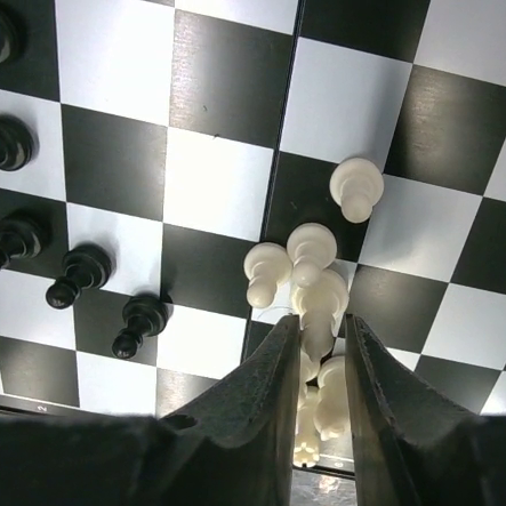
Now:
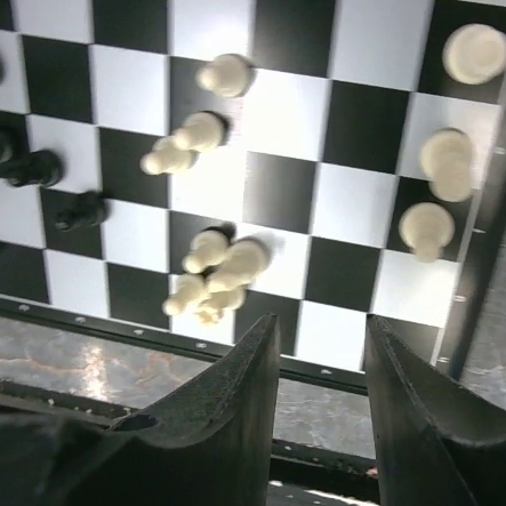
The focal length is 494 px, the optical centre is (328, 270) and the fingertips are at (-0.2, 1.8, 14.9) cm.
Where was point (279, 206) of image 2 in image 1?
[392, 324]
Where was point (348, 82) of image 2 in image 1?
[502, 201]
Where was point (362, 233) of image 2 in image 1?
[482, 354]
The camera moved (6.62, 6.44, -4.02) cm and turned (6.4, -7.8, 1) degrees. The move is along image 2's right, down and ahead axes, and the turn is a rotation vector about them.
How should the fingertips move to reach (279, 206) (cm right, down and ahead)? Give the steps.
In image 1: (392, 324)
Lens distortion: small
Without the rotation = (392, 324) rotated by (-6.4, 7.8, -1) degrees = (466, 381)
Shift in x = 466 - 279 = 187 px
Pixels from centre = 466 - 328 = 138 px
Depth = (focal length * move right - pixels from centre * move ahead) / shift = (494 * 6.62 - 138 * (-4.02)) / 187 = (3270.28 - (-554.76)) / 187 = 3825.04 / 187 = 20.5 cm
Right of the camera = (x - centre x) * depth / focal length = (279 - 328) * 20.5 / 494 = -2.0 cm
Down from the camera = (y - centre y) * depth / focal length = (206 - 270) * 20.5 / 494 = -2.7 cm
From the fingertips = (right, down, depth) - fingertips = (-2.0, -2.7, 20.5) - (-0.2, 1.8, 14.9) = (-1.8, -4.5, 5.6) cm
Between the fingers? no
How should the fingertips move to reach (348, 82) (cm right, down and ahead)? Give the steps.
In image 1: (502, 201)
Lens distortion: small
Without the rotation = (502, 201) rotated by (-6.4, 7.8, -1) degrees = (579, 250)
Shift in x = 579 - 348 = 231 px
Pixels from centre = 579 - 328 = 251 px
Depth = (focal length * move right - pixels from centre * move ahead) / shift = (494 * 6.62 - 251 * (-4.02)) / 231 = (3270.28 - (-1009.02)) / 231 = 4279.3 / 231 = 18.5 cm
Right of the camera = (x - centre x) * depth / focal length = (348 - 328) * 18.5 / 494 = 0.7 cm
Down from the camera = (y - centre y) * depth / focal length = (82 - 270) * 18.5 / 494 = -7.0 cm
From the fingertips = (right, down, depth) - fingertips = (0.7, -7.0, 18.5) - (-0.2, 1.8, 14.9) = (0.9, -8.8, 3.6) cm
Between the fingers? no
